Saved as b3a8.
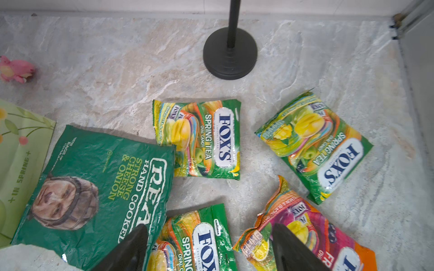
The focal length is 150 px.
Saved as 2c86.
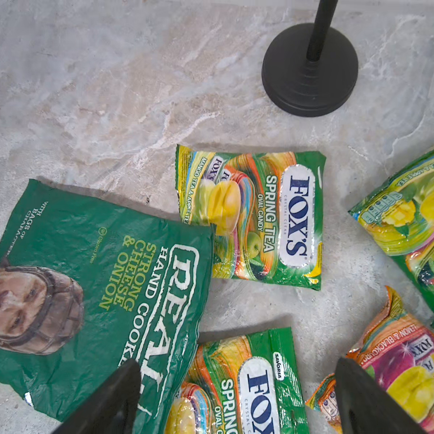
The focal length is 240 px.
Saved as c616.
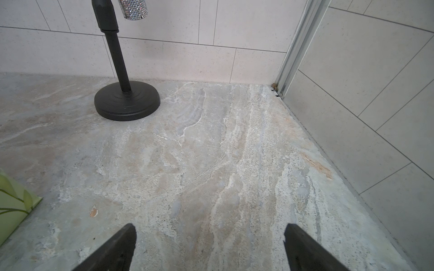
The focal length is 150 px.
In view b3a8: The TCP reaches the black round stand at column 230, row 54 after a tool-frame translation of 3.8 cm right, 10.1 cm up and 29.1 cm forward.
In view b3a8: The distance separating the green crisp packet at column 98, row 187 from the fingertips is 24.9 cm.
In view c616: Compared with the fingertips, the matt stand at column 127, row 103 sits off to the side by 15.5 cm left.
